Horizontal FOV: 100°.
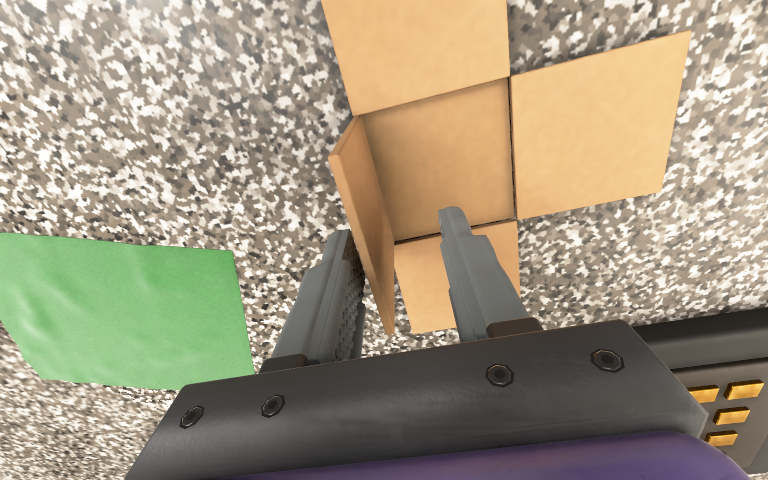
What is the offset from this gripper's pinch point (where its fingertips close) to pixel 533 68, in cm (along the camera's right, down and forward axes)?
(6.8, -8.9, 0.9)

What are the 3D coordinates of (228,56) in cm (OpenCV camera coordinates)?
(-7.9, -9.3, 16.3)

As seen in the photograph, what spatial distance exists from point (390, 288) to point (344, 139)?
0.07m

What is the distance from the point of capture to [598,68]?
0.503 ft

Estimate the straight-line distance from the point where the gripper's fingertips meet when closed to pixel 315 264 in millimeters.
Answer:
92

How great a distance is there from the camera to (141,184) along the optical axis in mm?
199

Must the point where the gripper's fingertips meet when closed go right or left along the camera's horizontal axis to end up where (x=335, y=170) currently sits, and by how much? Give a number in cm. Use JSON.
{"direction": "left", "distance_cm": 2.3}

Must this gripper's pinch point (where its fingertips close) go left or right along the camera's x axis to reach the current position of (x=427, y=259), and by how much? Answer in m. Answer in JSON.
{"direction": "right", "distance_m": 0.021}

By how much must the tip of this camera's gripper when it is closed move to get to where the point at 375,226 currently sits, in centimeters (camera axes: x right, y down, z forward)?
(-1.1, -0.8, -0.9)

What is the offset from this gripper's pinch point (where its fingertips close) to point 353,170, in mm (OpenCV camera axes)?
(-19, -28, -34)

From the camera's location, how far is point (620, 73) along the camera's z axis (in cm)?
15.4

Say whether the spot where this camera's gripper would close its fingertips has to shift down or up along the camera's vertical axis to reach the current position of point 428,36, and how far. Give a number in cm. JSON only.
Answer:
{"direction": "up", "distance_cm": 9.6}

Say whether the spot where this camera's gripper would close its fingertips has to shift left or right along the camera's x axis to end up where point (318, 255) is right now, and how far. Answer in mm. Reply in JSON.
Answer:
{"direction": "left", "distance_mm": 53}

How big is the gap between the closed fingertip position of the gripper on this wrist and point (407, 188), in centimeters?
4.9

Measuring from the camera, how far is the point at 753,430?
26.7cm

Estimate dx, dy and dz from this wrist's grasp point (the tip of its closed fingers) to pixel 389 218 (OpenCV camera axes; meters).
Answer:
(-0.004, -0.015, 0.046)

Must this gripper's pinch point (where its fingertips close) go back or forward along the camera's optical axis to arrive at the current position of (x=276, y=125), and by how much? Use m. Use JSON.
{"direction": "forward", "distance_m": 0.026}

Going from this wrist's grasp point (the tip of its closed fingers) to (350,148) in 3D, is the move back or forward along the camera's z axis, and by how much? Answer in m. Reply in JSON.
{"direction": "back", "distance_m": 0.031}

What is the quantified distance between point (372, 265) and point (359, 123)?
0.08m

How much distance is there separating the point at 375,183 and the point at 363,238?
65 mm
